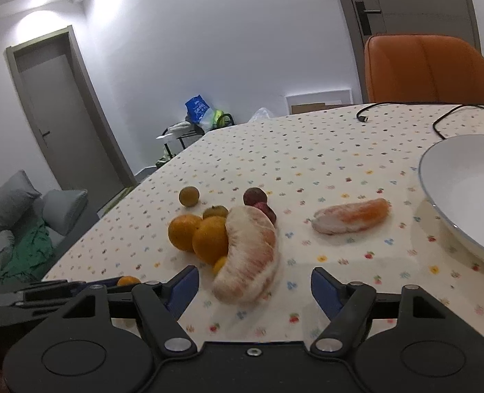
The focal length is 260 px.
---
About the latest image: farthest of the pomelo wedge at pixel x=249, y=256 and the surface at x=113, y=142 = the surface at x=113, y=142
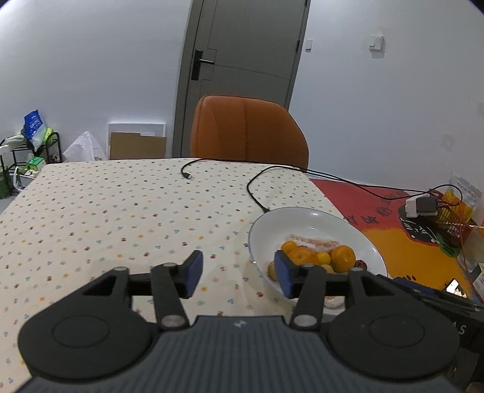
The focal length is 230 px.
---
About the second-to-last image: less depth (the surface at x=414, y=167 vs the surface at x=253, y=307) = the surface at x=253, y=307
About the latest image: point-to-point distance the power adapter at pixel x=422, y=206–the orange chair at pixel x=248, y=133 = 60.5 centimeters
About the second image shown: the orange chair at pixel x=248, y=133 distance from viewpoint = 75.1 centimeters
